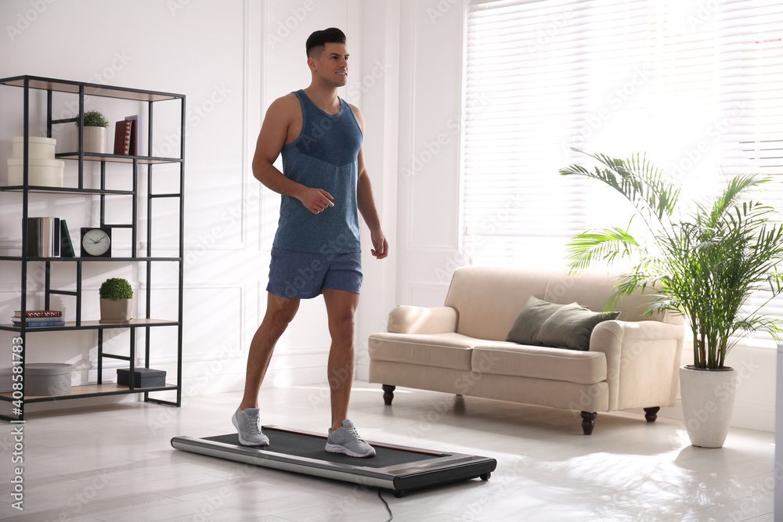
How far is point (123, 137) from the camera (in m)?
5.246
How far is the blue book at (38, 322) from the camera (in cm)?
483.6
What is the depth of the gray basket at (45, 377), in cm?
484.8
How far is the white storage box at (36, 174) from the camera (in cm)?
485.2
